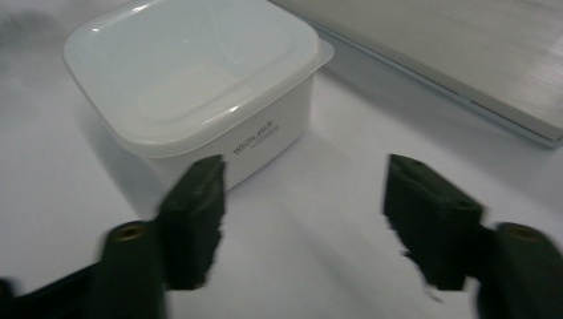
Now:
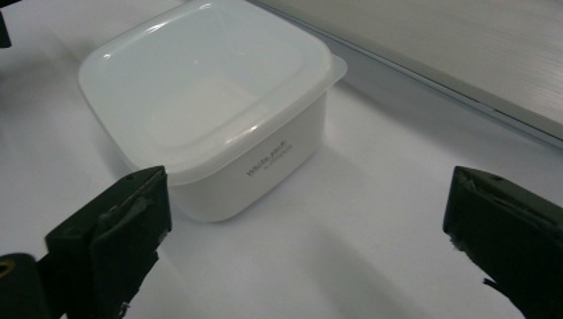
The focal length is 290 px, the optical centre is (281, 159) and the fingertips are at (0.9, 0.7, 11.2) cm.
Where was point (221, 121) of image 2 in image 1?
[209, 99]
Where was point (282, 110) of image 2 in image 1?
[269, 89]
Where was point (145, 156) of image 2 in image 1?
[133, 128]
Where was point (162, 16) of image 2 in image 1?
out of view
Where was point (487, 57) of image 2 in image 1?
[467, 52]
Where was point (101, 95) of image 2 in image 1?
[88, 68]
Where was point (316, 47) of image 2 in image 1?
[304, 30]
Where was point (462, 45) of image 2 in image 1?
[445, 40]
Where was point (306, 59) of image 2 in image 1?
[293, 41]
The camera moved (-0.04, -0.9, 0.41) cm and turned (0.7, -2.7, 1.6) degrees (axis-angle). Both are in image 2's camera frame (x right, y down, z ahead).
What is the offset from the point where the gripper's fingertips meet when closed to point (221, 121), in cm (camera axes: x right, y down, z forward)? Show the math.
In image 1: (209, 99)
Lens distortion: small
Corrected for the turn = (209, 99) rotated by (-0.7, 2.7, -1.6) degrees = (222, 105)
Parallax in y = 105 - 121 = -16 px
Pixels from centre = 105 - 159 = -54 px
Depth = (focal length * move down - pixels from centre * move ahead) / parallax = (290 * (-0.9) - (-54) * 0.41) / (-16) = (-261 - (-22.14)) / (-16) = -238.86 / (-16) = 14.9 cm
Right of the camera = (x - centre x) * depth / focal length = (221 - 281) * 14.9 / 290 = -3.1 cm
Down from the camera = (y - centre y) * depth / focal length = (121 - 159) * 14.9 / 290 = -2.0 cm
From the fingertips = (right, down, depth) - fingertips = (-3.1, -2.0, 14.9) - (0.9, 0.7, 11.2) = (-4.0, -2.7, 3.7) cm
Would closing now pinch that exact spot? no
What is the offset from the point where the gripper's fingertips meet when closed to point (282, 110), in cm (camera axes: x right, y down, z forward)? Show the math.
In image 1: (269, 89)
Lens distortion: small
Corrected for the turn = (269, 89) rotated by (-0.7, 2.7, -1.6) degrees = (281, 93)
Parallax in y = 93 - 110 = -17 px
Pixels from centre = 93 - 159 = -66 px
Depth = (focal length * move down - pixels from centre * move ahead) / parallax = (290 * (-0.9) - (-66) * 0.41) / (-17) = (-261 - (-27.06)) / (-17) = -233.94 / (-17) = 13.8 cm
Right of the camera = (x - centre x) * depth / focal length = (282 - 281) * 13.8 / 290 = 0.0 cm
Down from the camera = (y - centre y) * depth / focal length = (110 - 159) * 13.8 / 290 = -2.3 cm
From the fingertips = (right, down, depth) - fingertips = (0.0, -2.3, 13.8) - (0.9, 0.7, 11.2) = (-0.9, -3.0, 2.6) cm
Would closing now pinch that exact spot? no
